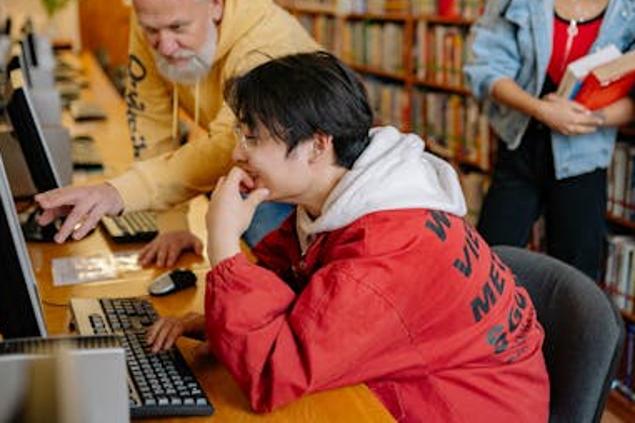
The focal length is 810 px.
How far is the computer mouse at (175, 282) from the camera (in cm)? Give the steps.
Endpoints: (148, 290), (195, 274)
True size ≈ 10.3 cm
Size in pixels = √((195 - 148)² + (290 - 274)²) = 50 px
Distance = focal length × true size / size in pixels = 810 × 10.3 / 50 = 166.9 cm
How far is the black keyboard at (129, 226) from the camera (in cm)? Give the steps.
Endpoints: (102, 231), (158, 225)
True size ≈ 14.4 cm
Size in pixels = √((158 - 102)² + (231 - 225)²) = 56 px
Distance = focal length × true size / size in pixels = 810 × 14.4 / 56 = 208.3 cm
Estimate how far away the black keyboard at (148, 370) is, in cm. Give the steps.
Endpoints: (71, 300), (212, 413)
True size ≈ 27.7 cm
Size in pixels = √((212 - 71)² + (413 - 300)²) = 181 px
Distance = focal length × true size / size in pixels = 810 × 27.7 / 181 = 124.0 cm
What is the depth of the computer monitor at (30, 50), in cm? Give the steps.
Endpoints: (27, 31), (32, 65)
True size ≈ 18.9 cm
Size in pixels = √((32 - 27)² + (65 - 31)²) = 34 px
Distance = focal length × true size / size in pixels = 810 × 18.9 / 34 = 450.3 cm
